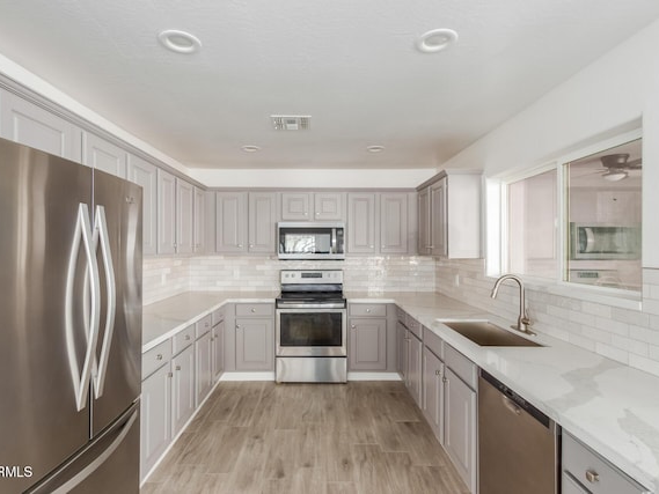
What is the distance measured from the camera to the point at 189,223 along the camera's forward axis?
344cm

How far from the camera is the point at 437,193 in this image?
129 inches

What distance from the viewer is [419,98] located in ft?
7.06

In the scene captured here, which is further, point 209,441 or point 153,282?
point 153,282

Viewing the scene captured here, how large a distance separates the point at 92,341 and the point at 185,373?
5.10 ft

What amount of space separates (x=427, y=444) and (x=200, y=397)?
1959 mm

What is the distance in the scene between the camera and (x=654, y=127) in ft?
4.80

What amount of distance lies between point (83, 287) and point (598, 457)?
5.91ft

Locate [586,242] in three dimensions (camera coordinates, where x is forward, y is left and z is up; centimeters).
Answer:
(207, -155, 3)

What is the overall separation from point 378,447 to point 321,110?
2481 mm

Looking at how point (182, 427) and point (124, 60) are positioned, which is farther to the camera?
point (182, 427)

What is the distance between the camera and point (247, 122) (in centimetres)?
252

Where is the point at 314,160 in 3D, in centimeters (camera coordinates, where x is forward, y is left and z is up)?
(371, 17, 96)

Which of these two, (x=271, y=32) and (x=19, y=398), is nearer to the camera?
(x=19, y=398)

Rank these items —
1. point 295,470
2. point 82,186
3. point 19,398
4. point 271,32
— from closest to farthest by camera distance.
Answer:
1. point 19,398
2. point 82,186
3. point 271,32
4. point 295,470

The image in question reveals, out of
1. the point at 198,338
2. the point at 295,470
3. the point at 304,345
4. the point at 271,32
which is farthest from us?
the point at 304,345

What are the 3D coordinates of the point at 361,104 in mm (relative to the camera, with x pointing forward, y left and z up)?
(2231, -212, 945)

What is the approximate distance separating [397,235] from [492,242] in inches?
47.4

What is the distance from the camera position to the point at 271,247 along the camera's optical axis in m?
3.91

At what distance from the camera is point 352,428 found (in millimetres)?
2746

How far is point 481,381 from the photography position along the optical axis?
1825 millimetres

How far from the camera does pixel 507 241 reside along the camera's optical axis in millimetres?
2910

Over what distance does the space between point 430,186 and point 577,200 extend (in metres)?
1.46
